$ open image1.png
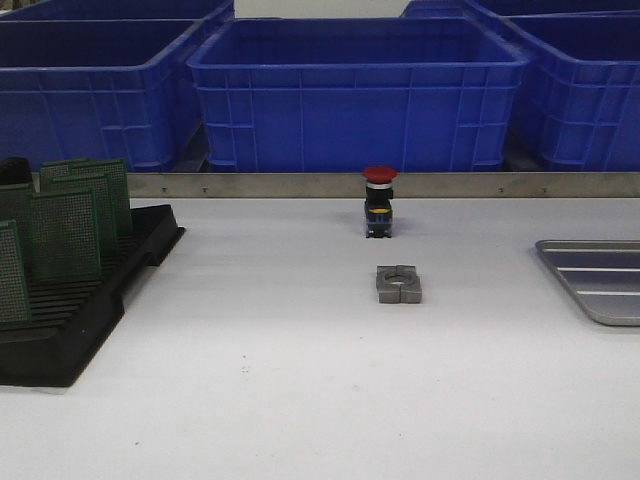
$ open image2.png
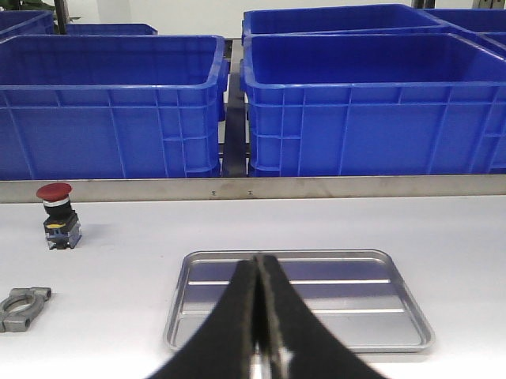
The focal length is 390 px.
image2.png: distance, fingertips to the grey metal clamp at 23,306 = 14.4 inches
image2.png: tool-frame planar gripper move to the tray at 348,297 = right by 3.7 inches, down by 7.1 inches
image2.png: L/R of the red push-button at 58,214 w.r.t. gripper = left
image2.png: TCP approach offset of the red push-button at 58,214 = 12.9 inches
